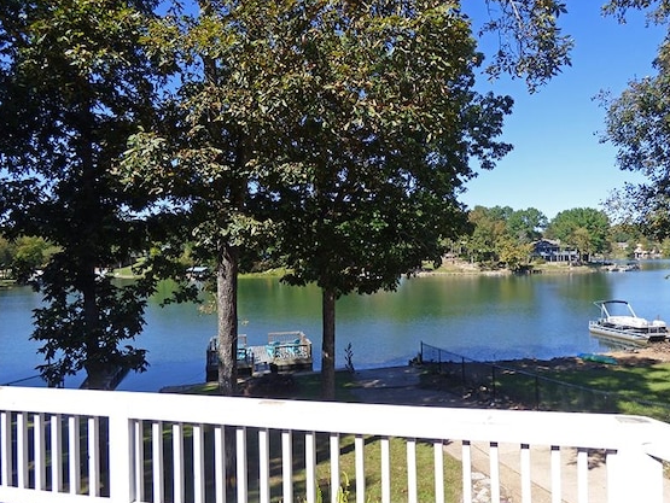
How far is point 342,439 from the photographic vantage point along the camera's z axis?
7405mm

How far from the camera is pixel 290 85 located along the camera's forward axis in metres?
4.78

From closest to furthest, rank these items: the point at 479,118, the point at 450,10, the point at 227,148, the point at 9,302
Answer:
the point at 450,10, the point at 227,148, the point at 479,118, the point at 9,302

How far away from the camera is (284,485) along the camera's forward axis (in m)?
2.18

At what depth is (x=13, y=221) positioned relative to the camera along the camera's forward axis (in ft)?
22.0

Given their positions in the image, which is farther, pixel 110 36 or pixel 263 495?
pixel 110 36

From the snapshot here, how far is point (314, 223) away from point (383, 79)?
2.44 metres

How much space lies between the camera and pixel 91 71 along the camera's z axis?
540 centimetres

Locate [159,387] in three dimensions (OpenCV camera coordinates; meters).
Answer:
(-5.27, 4.11, 15.95)

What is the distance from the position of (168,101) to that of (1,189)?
2.53m

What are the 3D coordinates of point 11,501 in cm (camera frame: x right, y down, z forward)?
(-157, 121, 261)

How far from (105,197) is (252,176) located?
209cm

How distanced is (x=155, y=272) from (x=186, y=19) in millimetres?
3309

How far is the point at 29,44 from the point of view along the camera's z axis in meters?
5.69

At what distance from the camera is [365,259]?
6.78m

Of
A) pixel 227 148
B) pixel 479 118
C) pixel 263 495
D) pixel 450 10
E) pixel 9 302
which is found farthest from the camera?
pixel 9 302

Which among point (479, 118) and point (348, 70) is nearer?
point (348, 70)

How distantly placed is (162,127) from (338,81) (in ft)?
7.50

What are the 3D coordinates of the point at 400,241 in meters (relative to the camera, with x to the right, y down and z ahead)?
(0.88, -0.13, 6.90)

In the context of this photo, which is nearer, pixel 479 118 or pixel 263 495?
pixel 263 495

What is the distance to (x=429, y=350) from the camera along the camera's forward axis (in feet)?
48.9

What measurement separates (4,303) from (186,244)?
4382 centimetres

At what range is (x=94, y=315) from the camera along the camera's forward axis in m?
6.99
